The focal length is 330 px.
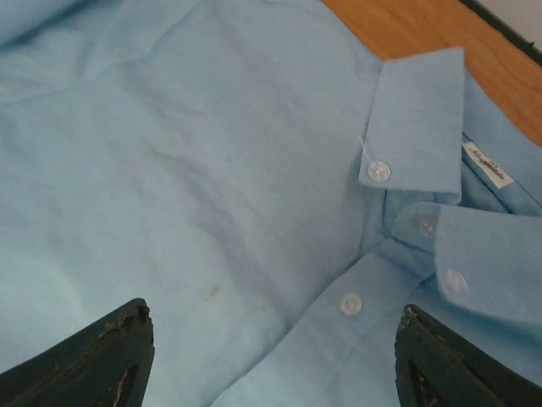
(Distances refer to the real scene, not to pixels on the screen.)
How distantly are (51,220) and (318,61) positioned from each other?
0.179 m

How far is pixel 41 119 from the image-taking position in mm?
193

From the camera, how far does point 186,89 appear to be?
201mm

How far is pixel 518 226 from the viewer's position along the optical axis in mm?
149

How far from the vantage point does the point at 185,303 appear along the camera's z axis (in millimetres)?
167

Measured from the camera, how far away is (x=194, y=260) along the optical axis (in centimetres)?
17.3

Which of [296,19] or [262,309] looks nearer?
[262,309]

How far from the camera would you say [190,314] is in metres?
0.165

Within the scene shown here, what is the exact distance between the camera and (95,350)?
0.221 ft

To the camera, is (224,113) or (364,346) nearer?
(364,346)

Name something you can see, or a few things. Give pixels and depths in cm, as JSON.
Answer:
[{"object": "small yellowish stain", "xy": [209, 291], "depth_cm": 16.9}, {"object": "collar", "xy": [420, 119], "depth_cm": 18.0}]

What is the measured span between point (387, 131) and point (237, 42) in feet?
0.358

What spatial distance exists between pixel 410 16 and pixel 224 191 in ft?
0.593

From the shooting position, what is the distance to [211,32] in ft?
0.691

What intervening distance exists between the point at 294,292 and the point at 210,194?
2.71 inches

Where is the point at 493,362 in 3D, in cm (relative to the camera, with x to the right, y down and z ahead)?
(4.3, 3.1, 6.3)

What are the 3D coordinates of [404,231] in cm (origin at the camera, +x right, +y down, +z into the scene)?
(6.9, 1.5, 17.1)
